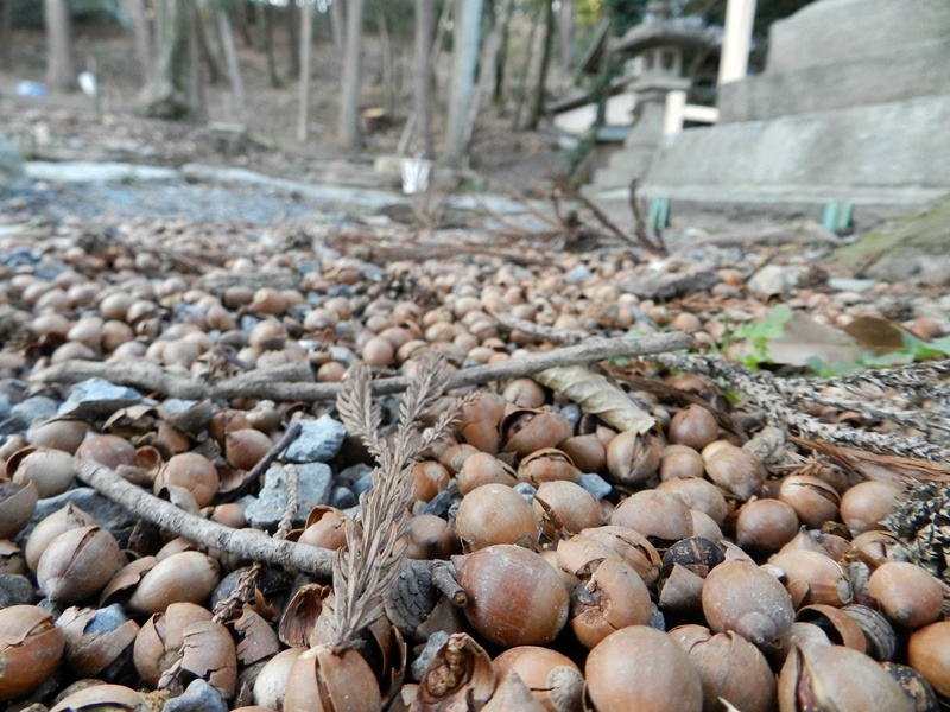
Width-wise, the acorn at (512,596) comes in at 15 millimetres.
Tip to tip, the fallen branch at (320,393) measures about 170 millimetres.
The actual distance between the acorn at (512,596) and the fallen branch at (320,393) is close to 89 millimetres.
